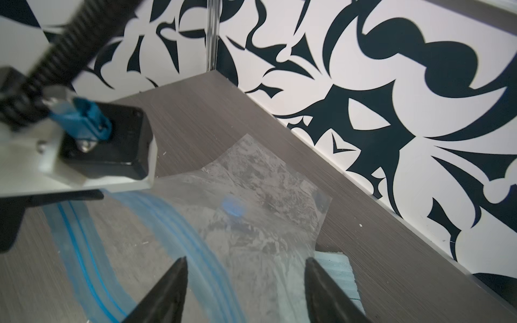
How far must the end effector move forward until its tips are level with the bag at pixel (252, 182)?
Counting only the direction the gripper points, the bag at pixel (252, 182) is ahead of the jaw tips by 33.3 centimetres.
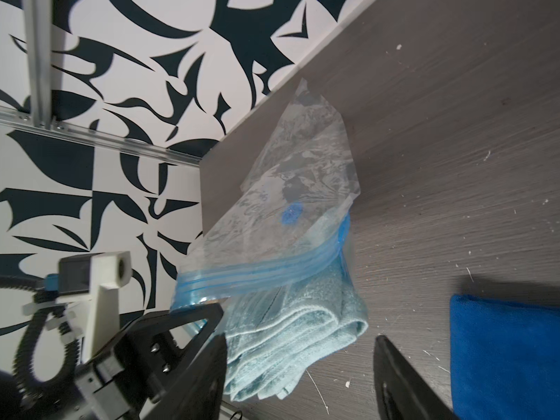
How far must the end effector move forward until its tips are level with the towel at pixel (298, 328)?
Counting only the direction the gripper points, the towel at pixel (298, 328) is ahead of the jaw tips by 6.1 centimetres.
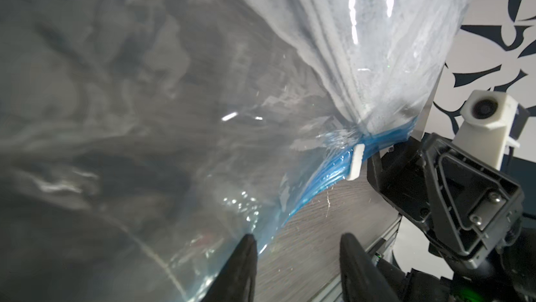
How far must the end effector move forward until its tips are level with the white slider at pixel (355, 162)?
Counting only the direction the gripper points, the white slider at pixel (355, 162) is ahead of the jaw tips by 8.7 centimetres.
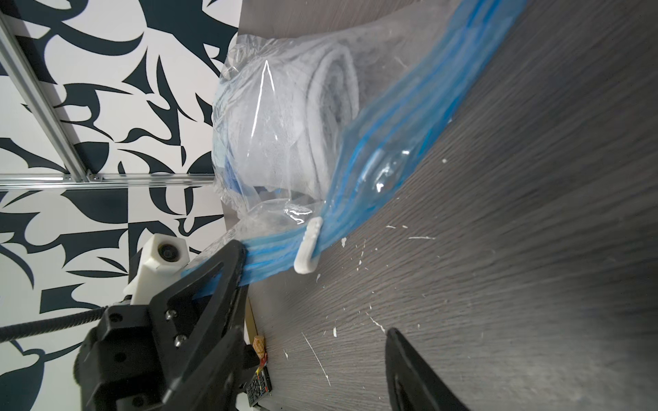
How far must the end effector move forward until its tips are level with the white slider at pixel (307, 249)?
Counting only the direction the gripper points, the white slider at pixel (307, 249) is ahead of the jaw tips by 3.8 centimetres.
